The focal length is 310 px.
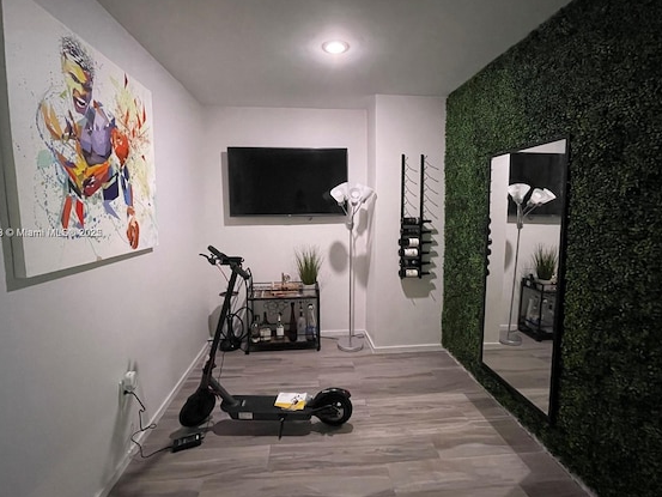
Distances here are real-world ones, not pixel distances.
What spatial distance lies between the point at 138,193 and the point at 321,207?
178 cm

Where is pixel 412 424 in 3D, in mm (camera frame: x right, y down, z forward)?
(529, 1137, 2088)

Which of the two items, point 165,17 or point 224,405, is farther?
point 224,405

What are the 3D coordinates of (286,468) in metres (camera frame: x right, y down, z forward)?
(-0.24, 1.19, 1.75)

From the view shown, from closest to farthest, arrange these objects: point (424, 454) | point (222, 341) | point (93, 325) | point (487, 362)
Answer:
point (93, 325), point (424, 454), point (487, 362), point (222, 341)

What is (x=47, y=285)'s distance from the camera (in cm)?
120

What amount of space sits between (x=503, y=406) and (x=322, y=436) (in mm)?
1299

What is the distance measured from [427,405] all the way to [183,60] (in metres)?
2.96

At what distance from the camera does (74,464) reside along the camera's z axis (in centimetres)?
137

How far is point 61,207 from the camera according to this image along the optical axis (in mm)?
1220

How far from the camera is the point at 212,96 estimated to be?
281cm

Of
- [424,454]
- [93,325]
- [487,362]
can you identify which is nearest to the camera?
[93,325]

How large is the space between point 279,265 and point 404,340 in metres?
1.49

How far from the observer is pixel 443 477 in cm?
169

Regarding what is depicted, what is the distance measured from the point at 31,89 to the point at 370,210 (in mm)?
2530

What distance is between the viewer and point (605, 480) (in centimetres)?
149

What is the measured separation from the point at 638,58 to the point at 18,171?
233 cm

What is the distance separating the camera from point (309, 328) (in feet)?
11.3

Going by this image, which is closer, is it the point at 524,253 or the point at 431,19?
the point at 431,19

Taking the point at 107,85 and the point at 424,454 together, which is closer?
the point at 107,85

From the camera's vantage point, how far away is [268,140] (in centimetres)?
318

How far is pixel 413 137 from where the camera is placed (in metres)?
2.88

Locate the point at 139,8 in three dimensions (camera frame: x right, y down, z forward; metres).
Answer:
(-0.97, -1.22, 1.52)
